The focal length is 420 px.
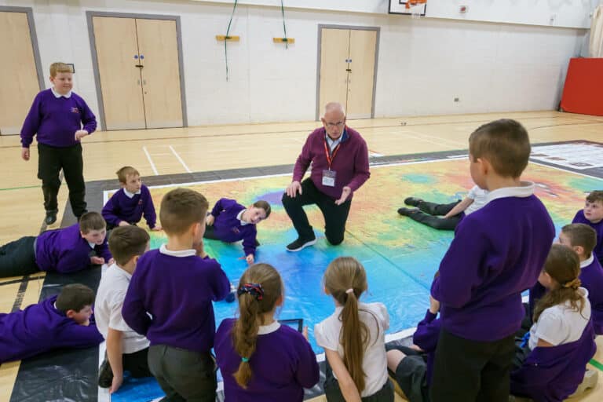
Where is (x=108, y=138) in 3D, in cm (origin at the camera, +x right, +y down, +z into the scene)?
(-399, -129, 877)

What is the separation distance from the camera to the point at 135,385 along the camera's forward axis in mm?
2115

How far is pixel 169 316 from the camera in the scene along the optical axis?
1736mm

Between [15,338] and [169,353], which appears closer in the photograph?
[169,353]

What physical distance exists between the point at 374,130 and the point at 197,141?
4.24 meters

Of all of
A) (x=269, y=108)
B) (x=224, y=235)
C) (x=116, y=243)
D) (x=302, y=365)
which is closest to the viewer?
(x=302, y=365)

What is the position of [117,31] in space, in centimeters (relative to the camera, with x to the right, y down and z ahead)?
(-402, -370, 926)

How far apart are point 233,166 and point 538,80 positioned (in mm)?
13086

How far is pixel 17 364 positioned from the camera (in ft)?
7.43

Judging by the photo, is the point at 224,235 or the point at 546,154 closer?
the point at 224,235

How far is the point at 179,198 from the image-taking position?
1.72 metres

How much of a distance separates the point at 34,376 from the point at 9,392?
12 cm

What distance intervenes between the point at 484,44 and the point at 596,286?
517 inches

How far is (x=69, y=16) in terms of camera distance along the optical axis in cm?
880

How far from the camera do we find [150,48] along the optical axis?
9.62 meters

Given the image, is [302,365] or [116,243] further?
[116,243]

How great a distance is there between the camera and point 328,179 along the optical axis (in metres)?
3.87

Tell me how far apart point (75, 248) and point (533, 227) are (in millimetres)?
2984

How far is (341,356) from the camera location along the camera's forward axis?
1.69 metres

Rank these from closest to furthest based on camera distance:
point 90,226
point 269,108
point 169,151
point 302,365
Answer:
point 302,365 < point 90,226 < point 169,151 < point 269,108

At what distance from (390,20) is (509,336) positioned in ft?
38.8

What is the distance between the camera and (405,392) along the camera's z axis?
79.1 inches

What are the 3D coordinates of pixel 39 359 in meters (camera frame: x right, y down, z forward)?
(-1.42, 0.86, 2.30)
